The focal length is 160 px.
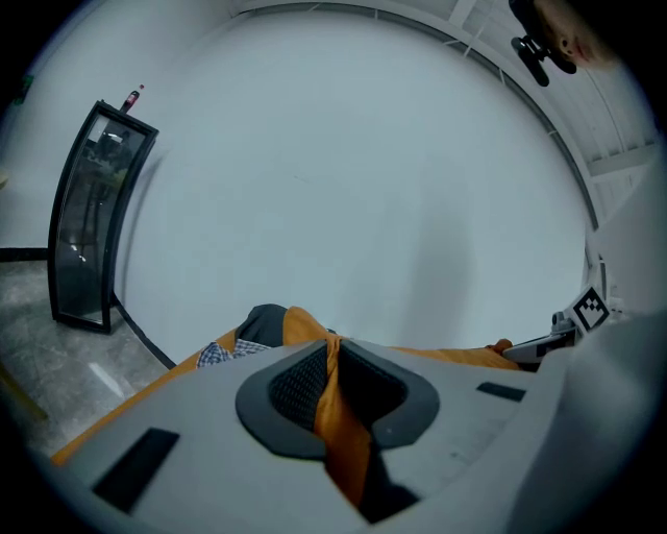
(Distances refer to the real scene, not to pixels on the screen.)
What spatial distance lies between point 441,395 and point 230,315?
0.571 m

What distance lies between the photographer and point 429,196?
434 millimetres

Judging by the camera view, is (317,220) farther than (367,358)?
Yes

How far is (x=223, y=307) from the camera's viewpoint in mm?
452

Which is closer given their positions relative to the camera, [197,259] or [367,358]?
[367,358]

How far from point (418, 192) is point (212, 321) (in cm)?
81.8

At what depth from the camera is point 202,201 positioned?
1.435ft

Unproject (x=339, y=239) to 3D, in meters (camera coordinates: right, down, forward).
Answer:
(0.019, -0.072, 0.440)

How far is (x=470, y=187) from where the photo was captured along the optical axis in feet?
1.411

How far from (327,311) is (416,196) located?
445 millimetres

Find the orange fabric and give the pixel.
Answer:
(340,416)

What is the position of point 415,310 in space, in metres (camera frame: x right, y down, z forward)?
(0.258, 0.143, 0.446)

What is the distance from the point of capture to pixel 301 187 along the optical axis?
0.435m

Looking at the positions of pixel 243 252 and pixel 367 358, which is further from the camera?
pixel 243 252

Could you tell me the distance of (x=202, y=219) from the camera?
17.32 inches

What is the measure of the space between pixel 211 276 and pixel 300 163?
18.53 inches

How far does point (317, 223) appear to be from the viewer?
0.439 meters

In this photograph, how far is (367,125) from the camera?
423 millimetres
